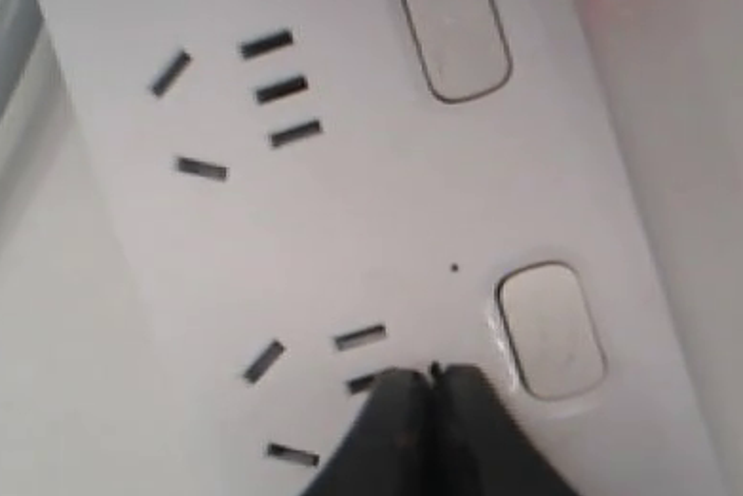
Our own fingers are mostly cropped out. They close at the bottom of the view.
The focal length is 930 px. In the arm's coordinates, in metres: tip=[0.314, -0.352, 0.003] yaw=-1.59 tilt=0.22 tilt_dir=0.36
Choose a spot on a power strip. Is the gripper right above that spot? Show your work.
Power strip: pixel (320, 38)
Where the gripper would land: (448, 402)
Gap right in the image: about -0.015 m
Gap up in the image: about 0.055 m
Image right, in the arm's axes = (cos(yaw), sin(yaw)) = (cos(-1.59), sin(-1.59)) = (-0.019, -1.000)
Image up, in the arm's axes = (-sin(yaw), cos(yaw)) = (1.000, -0.019)
Move = gap right * image right + gap up * image up = -0.015 * (-0.019, -1.000) + 0.055 * (1.000, -0.019) = (0.055, 0.014) m
Target = tip + move = (0.314, -0.352) + (0.055, 0.014) = (0.369, -0.338) m
Distance to move = sqrt(0.055^2 + 0.014^2) = 0.057 m
Lined up (within 0.02 m)? 0.057 >= 0.02, so no
